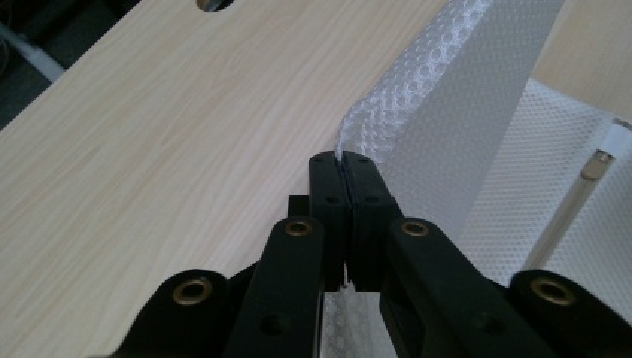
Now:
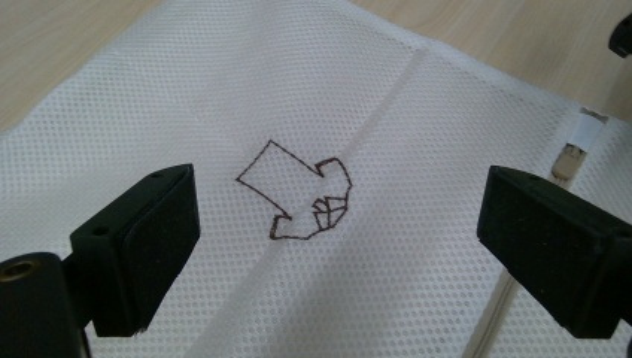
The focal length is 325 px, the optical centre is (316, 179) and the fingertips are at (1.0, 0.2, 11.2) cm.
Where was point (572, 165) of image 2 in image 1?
[600, 169]
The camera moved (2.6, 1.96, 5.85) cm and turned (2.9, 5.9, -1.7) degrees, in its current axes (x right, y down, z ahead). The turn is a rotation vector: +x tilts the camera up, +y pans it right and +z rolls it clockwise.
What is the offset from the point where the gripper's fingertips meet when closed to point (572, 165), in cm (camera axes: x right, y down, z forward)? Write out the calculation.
Match in image 1: (600, 169)
Lens distortion: small
Corrected for the turn = (600, 169) rotated by (-2.9, -5.9, 1.7) degrees = (546, 193)
Parallax in y = 193 - 165 = 28 px
Pixels from centre = 193 - 179 = 14 px
Depth = (focal length * move down - pixels from centre * move ahead) / parallax = (325 * 1.96 - 14 * 5.85) / 28 = (637 - 81.9) / 28 = 555.1 / 28 = 19.8 cm
Right of the camera: about 15.8 cm
Down from the camera: about -0.8 cm
From the fingertips = (right, down, depth) - fingertips = (15.8, -0.8, 19.8) - (1.0, 0.2, 11.2) = (14.8, -1.0, 8.6) cm
Would closing now pinch that exact spot? no
